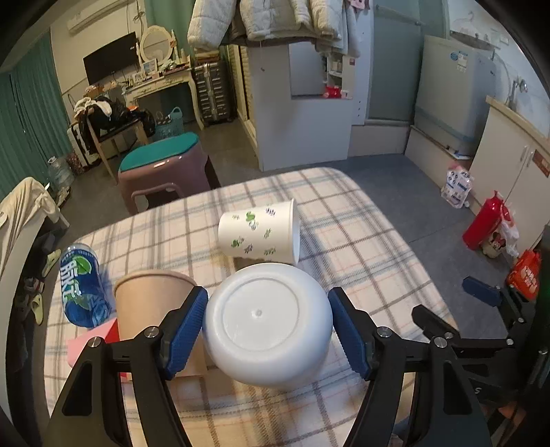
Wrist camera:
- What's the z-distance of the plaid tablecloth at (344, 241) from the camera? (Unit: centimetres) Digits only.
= 26.2
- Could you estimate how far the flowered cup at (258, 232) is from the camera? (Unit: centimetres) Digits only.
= 21.0
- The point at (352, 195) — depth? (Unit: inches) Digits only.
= 12.5
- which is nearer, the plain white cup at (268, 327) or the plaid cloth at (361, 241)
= plain white cup
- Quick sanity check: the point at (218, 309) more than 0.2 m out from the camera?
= No
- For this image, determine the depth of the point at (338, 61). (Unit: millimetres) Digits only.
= 998
